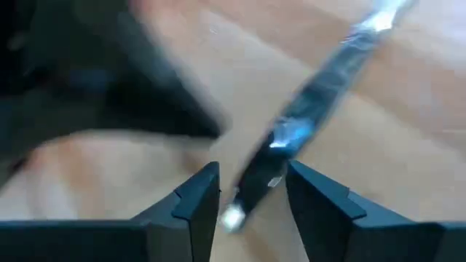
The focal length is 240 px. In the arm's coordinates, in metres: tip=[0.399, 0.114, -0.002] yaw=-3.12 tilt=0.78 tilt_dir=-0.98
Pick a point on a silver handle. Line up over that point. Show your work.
Silver handle: pixel (306, 131)
Where the gripper would land: (263, 174)
Offset right in the image ≈ 0.021 m
Offset up in the image ≈ 0.020 m
Image right, in the arm's axes = (cos(yaw), sin(yaw)) = (cos(-3.12), sin(-3.12)) = (-1.000, -0.022)
Image up, in the arm's axes = (-sin(yaw), cos(yaw)) = (0.022, -1.000)
Move = offset right × image right + offset up × image up = 0.021 × (-1.000, -0.022) + 0.020 × (0.022, -1.000) = (-0.021, -0.020) m
New position = tip + move = (0.399, 0.114) + (-0.021, -0.020) = (0.378, 0.094) m
Distance to move = √((-0.021)² + (-0.020)²) = 0.029 m
Lined up to begin with (within 0.02 m)? 0.029 ≥ 0.02, so no
